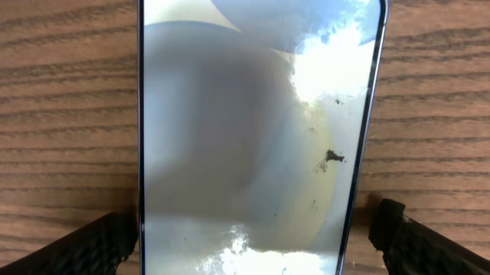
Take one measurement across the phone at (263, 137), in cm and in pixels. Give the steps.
Actual span ≈ 7.6 cm
Edge pixels: (139, 137), (365, 137)
Apparent span = 365 − 139 = 226 px
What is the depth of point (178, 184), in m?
0.085
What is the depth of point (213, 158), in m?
0.082
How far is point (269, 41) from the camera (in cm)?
7.4
